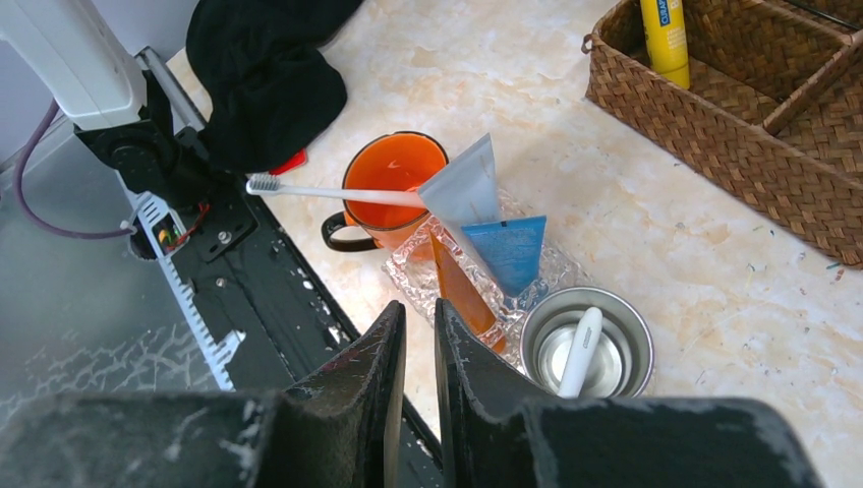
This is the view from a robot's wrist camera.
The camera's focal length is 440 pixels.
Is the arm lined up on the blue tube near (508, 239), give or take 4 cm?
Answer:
Nope
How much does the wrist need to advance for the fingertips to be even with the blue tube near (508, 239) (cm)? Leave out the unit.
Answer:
8.2
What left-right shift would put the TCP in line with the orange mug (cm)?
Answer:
left 2.2
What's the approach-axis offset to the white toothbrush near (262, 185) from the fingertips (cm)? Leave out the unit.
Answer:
15.0
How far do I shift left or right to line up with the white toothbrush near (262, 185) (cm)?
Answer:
left 11.4
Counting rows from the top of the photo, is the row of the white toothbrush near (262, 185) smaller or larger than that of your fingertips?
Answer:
Smaller
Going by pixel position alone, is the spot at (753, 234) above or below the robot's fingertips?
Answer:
Above
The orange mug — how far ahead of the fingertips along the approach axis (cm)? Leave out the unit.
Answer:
21.9
